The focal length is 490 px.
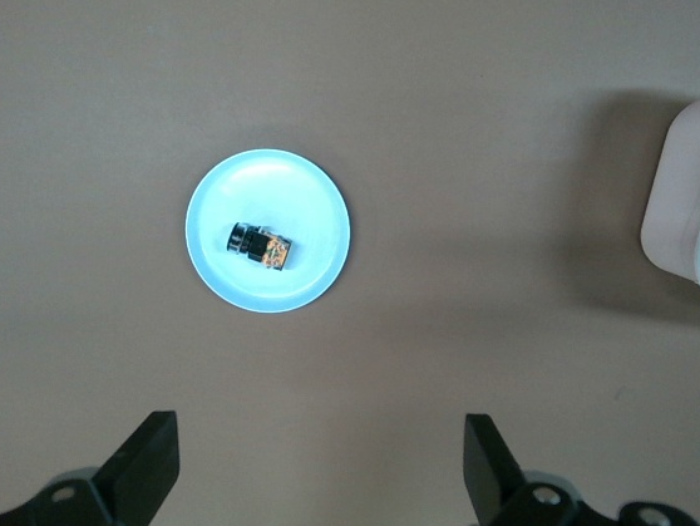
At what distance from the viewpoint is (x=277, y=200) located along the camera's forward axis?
0.556m

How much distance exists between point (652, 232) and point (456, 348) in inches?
9.98

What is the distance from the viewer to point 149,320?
1.912ft

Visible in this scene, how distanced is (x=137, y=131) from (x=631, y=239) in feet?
1.921

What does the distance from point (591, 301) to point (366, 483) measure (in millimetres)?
358

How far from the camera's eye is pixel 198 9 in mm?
523

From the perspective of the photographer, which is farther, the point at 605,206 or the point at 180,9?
the point at 605,206

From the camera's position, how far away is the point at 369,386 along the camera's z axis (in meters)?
0.598

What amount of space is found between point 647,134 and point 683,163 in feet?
0.239

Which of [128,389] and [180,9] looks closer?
[180,9]

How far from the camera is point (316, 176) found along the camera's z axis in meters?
0.543

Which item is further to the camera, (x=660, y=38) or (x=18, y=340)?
(x=18, y=340)

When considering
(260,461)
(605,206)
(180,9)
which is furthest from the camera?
(260,461)

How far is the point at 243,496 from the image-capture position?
622 mm

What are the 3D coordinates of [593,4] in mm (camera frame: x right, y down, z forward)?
(268, -284, 524)

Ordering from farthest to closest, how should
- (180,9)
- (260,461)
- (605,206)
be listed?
(260,461) > (605,206) > (180,9)

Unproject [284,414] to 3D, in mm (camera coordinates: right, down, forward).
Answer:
(-82, 188, 603)

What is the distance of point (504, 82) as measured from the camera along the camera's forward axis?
0.538 meters

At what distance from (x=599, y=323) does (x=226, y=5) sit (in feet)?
1.852

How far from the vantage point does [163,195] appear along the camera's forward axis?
1.831 feet

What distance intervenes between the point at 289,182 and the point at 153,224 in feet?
0.545

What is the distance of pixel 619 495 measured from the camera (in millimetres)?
625

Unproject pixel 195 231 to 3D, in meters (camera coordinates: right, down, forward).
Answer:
(-0.177, -0.036, 0.556)
